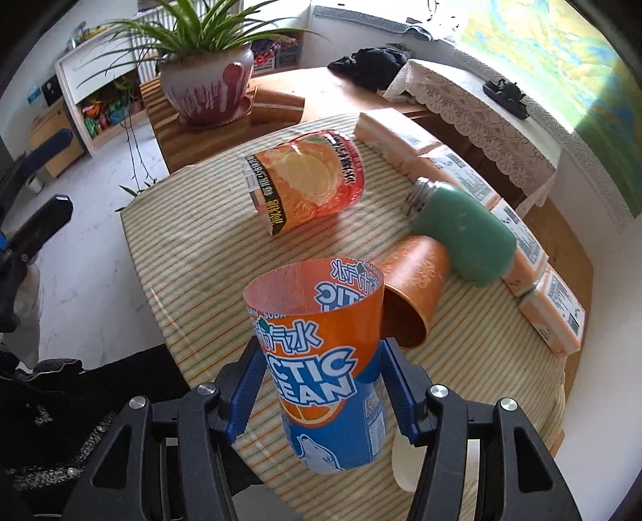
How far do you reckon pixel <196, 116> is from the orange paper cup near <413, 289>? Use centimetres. 40.8 cm
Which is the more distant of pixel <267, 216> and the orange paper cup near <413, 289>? pixel <267, 216>
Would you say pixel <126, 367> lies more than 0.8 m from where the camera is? no
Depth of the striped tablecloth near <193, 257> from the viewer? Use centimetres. 22.4 cm
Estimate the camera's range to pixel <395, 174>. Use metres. 0.309 m
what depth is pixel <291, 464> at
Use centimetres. 16.2 cm
